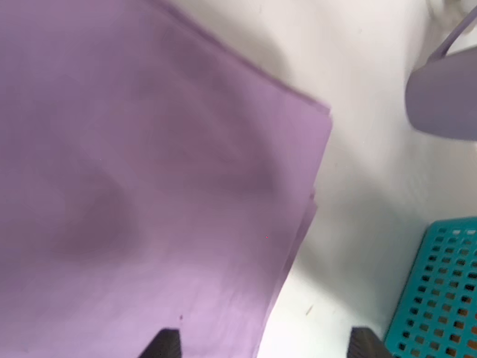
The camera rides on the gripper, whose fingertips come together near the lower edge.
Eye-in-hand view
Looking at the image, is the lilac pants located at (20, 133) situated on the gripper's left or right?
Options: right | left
left
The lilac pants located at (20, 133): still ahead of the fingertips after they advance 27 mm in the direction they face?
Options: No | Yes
Yes
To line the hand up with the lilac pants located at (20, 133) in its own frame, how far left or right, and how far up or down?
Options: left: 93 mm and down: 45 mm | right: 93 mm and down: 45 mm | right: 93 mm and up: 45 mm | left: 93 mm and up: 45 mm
left: 93 mm and up: 45 mm
